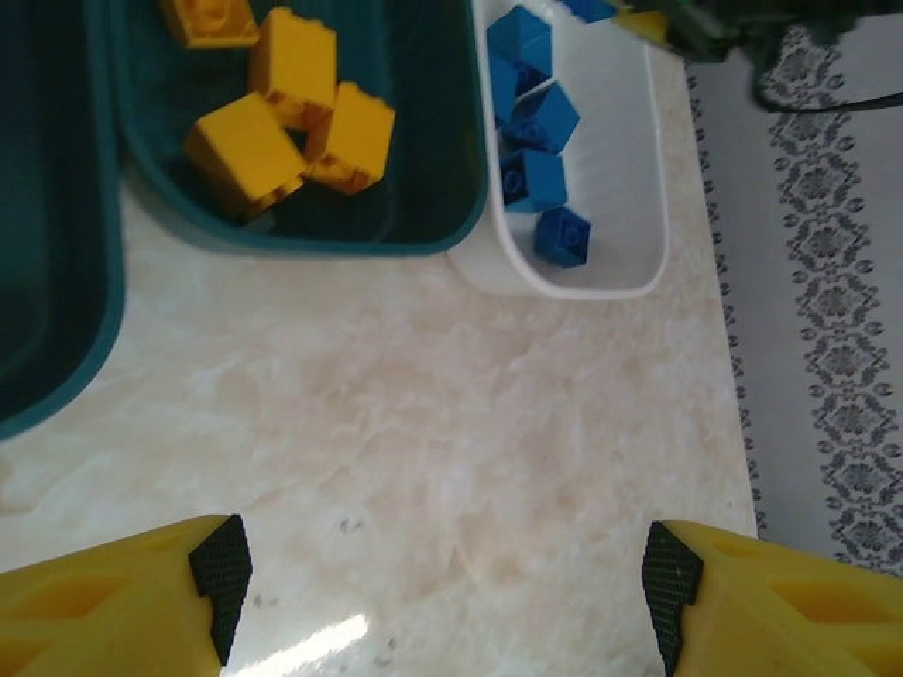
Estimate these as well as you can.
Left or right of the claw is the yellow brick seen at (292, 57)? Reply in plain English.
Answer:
With respect to the fingers, the yellow brick seen at (292, 57) is located on the left.
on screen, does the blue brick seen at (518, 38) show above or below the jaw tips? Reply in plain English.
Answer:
The blue brick seen at (518, 38) appears above the jaw tips in the image.
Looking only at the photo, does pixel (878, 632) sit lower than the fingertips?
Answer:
Yes.
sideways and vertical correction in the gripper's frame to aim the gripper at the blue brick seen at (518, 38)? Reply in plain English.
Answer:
The alignment correction needed for the blue brick seen at (518, 38) in the gripper's own frame is 4.5 centimeters right and 9.2 centimeters up.
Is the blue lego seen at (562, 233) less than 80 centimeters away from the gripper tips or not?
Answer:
yes
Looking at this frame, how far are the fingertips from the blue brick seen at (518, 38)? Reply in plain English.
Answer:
The separation between the fingertips and the blue brick seen at (518, 38) measures 34.7 centimeters.
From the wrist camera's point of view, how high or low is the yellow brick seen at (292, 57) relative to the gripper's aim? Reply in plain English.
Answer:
To line the gripper up with the yellow brick seen at (292, 57) in its own frame, it must move 7.9 centimeters up.
